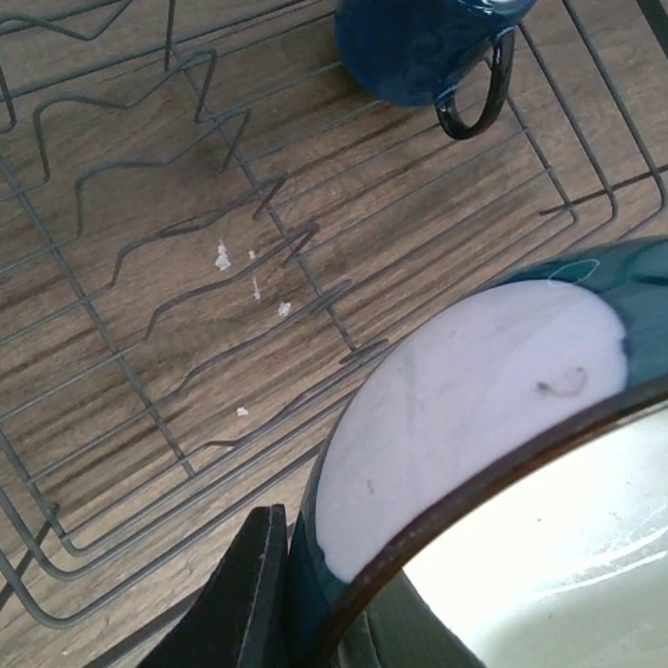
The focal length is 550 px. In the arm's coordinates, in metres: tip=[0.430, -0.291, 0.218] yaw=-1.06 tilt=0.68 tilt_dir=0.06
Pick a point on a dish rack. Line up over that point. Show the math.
Dish rack: at (146, 240)
Where the gripper would land: (178, 469)
Gap right in the picture ≈ -0.021 m
Gap up in the picture ≈ 0.122 m
Picture right, in the arm's axes = (cos(yaw), sin(yaw)) = (cos(-1.06), sin(-1.06)) = (0.489, -0.872)
Picture up, in the arm's axes = (-sin(yaw), cos(yaw)) = (0.872, 0.489)
Move = gap right × picture right + gap up × picture up = -0.021 × (0.489, -0.872) + 0.122 × (0.872, 0.489) = (0.096, 0.078) m
Target = tip + move = (0.430, -0.291) + (0.096, 0.078) = (0.526, -0.213) m
Distance to move = √(0.096² + 0.078²) = 0.124 m
Lined up already (within 0.02 m)? 0.124 ≥ 0.02, so no
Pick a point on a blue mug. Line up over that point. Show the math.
Blue mug: at (408, 49)
Where the gripper would land: (178, 469)
Gap right in the picture ≈ 0.105 m
Gap up in the picture ≈ 0.218 m
Picture right, in the arm's axes = (cos(yaw), sin(yaw)) = (cos(-1.06), sin(-1.06)) = (0.489, -0.872)
Picture up, in the arm's axes = (-sin(yaw), cos(yaw)) = (0.872, 0.489)
Move = gap right × picture right + gap up × picture up = 0.105 × (0.489, -0.872) + 0.218 × (0.872, 0.489) = (0.241, 0.015) m
Target = tip + move = (0.430, -0.291) + (0.241, 0.015) = (0.671, -0.276) m
Distance to move = √(0.241² + 0.015²) = 0.241 m
Lined up already (within 0.02 m)? 0.241 ≥ 0.02, so no
